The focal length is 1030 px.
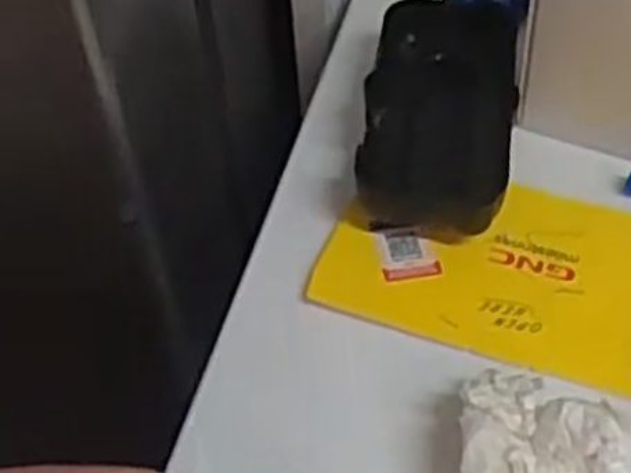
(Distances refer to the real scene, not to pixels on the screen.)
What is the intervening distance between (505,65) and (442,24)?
34 mm

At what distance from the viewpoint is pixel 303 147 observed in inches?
15.14

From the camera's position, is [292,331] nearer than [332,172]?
Yes

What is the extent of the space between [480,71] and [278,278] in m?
0.116

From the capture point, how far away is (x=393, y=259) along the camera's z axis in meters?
0.355

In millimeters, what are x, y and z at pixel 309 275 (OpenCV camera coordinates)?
(-1, 13, 350)

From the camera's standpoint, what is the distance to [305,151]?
383mm

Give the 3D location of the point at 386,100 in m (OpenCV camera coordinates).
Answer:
(0.027, -0.051, 0.387)

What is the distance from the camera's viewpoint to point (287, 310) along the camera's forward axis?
0.344 metres

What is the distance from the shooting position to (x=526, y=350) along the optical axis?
327mm

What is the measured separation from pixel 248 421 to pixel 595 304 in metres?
0.120

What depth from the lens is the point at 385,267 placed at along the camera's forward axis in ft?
1.152

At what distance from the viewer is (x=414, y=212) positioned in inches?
14.10

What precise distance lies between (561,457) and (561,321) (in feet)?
0.202

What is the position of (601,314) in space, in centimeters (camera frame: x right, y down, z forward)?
(9.5, 2.6, 33.4)

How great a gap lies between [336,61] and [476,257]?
0.111 m

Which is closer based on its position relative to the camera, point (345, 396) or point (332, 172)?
point (345, 396)

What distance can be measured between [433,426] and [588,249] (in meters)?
0.087

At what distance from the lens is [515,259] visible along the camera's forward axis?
13.82 inches

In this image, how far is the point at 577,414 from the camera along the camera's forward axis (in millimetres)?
285
